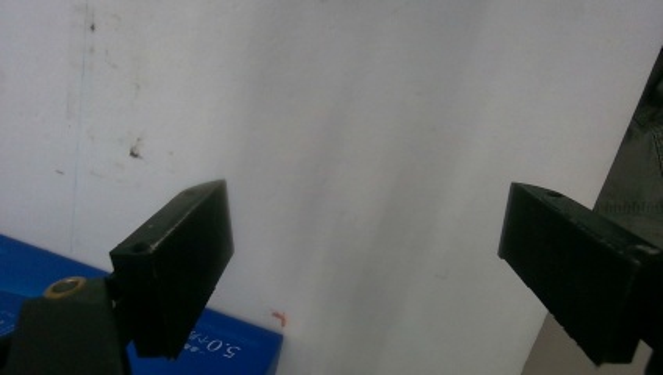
Q1. Checking: how far is pixel column 607, row 275 from my camera right now? Use a full sentence.
A1. Along the camera's viewing axis, pixel column 607, row 275 is 6.5 cm out.

Q2. distance pixel column 96, row 52 and pixel column 32, row 72
Use a full sentence.
A2. Measured point to point, pixel column 96, row 52 and pixel column 32, row 72 are 4.8 cm apart.

Q3. I need to know: is pixel column 82, row 283 over 4 cm from the camera?
A3. yes

Q4. Tell me the distance between the camera and pixel column 96, row 52. Tell me briefly.
A4. The scene depth at pixel column 96, row 52 is 20.0 cm.

Q5. Where along the depth axis is pixel column 365, row 199, counting from the camera? Answer in a sentence.
A5. The distance from the camera to pixel column 365, row 199 comes out to 19.1 cm.

Q6. Depth of pixel column 361, row 182 from the viewer? Use a full sentence.
A6. From the lens, pixel column 361, row 182 is about 19.0 cm away.

Q7. Depth of pixel column 32, row 72 from the viewer? Use a full sentence.
A7. The z-distance from the camera to pixel column 32, row 72 is 20.9 cm.

Q8. how far is pixel column 82, row 283 from pixel column 365, row 199 in real life
Use a full sentence.
A8. The direct distance between pixel column 365, row 199 and pixel column 82, row 283 works out to 14.2 cm.

